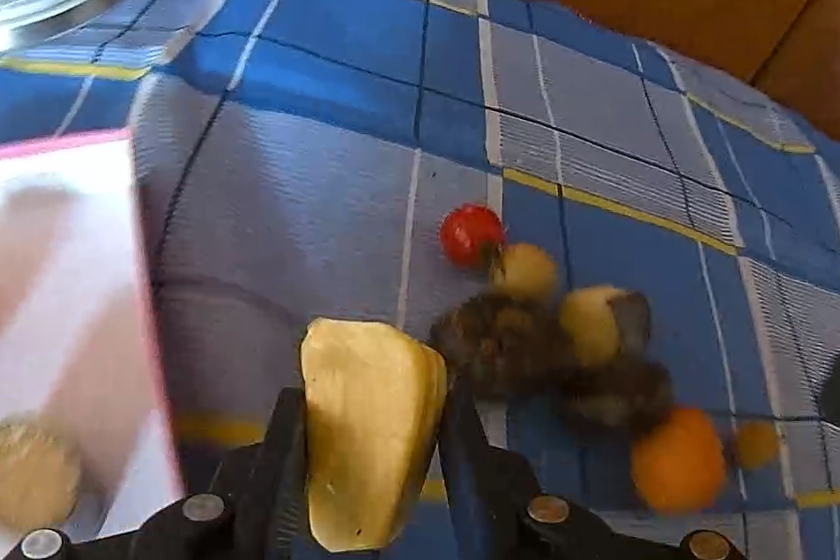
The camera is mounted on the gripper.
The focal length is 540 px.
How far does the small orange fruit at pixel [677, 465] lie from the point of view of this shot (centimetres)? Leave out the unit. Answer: 16
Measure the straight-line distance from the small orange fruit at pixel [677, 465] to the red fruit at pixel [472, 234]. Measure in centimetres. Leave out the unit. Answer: 12
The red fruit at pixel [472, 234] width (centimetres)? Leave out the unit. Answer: 2
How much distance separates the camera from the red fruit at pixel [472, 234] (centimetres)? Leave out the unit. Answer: 21
